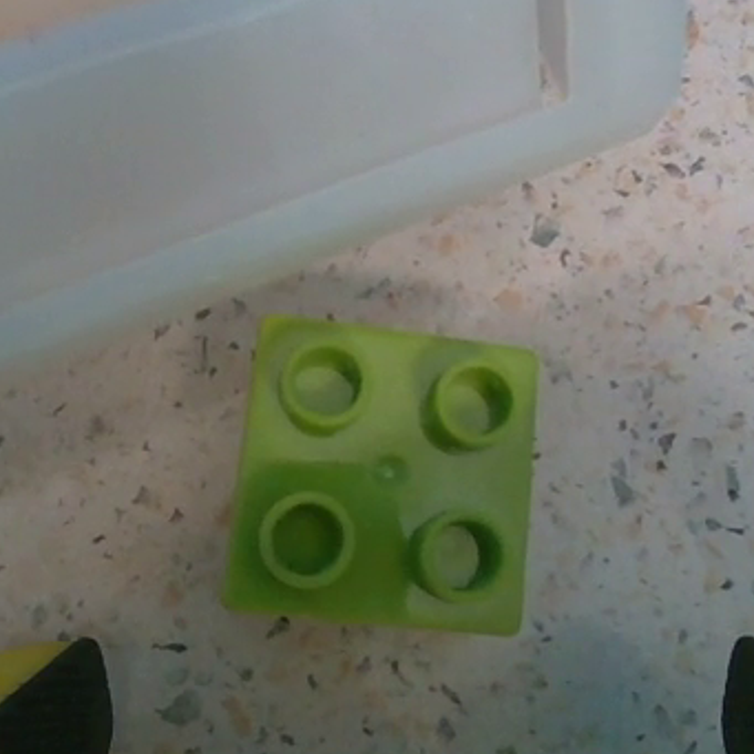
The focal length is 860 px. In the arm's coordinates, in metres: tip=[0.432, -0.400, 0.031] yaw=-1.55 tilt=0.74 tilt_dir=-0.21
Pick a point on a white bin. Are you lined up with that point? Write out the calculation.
White bin: at (142, 135)
Going straight down, the gripper lands at: (397, 678)
Error right in the picture: about -0.030 m
Error up in the picture: about 0.049 m
Picture right, in the arm's axes = (cos(yaw), sin(yaw)) = (cos(-1.55), sin(-1.55)) = (0.021, -1.000)
Picture up, in the arm's axes = (-sin(yaw), cos(yaw)) = (1.000, 0.021)
Move = error right * picture right + error up * picture up = -0.030 * (0.021, -1.000) + 0.049 * (1.000, 0.021) = (0.048, 0.031) m
Target = tip + move = (0.432, -0.400) + (0.048, 0.031) = (0.480, -0.369) m
Distance to move = sqrt(0.048^2 + 0.031^2) = 0.057 m
Lined up (within 0.02 m)? 0.057 >= 0.02, so no
